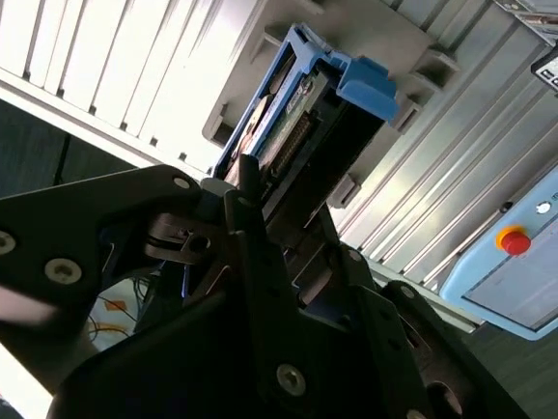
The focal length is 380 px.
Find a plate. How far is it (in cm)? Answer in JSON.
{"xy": [346, 25], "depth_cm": 39.0}
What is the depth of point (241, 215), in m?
0.11
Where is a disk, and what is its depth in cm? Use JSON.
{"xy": [312, 103], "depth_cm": 12.7}
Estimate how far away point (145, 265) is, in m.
0.11
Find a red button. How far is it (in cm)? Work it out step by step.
Pixel: (515, 242)
Edge pixels: (513, 225), (513, 255)
Apparent span = 255 - 225 = 30 px
Real span ≈ 3.7 cm
Distance from the camera = focal length × real span / apparent span = 380 × 3.7 / 30 = 46.9 cm
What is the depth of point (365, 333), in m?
0.09
